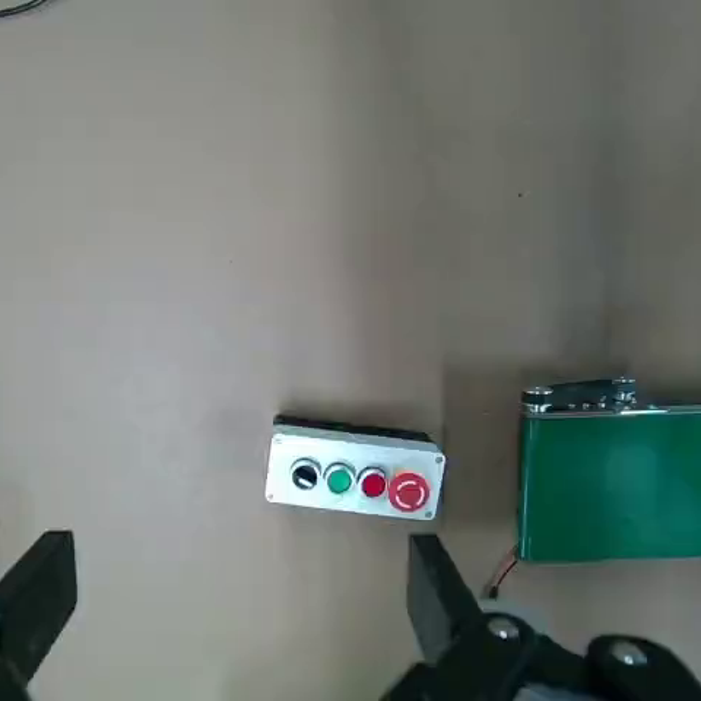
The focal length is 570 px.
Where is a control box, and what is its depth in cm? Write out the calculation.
Pixel: (329, 466)
Endpoints: (268, 458), (441, 479)
Size in the image = √((441 − 268)² + (479 − 458)²) = 174 px
True size ≈ 17.0 cm
Depth = focal length × true size / size in the image = 570 × 17.0 / 174 = 55.7 cm
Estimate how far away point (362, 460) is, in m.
0.553
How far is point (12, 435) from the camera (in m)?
0.621
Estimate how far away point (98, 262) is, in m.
0.587
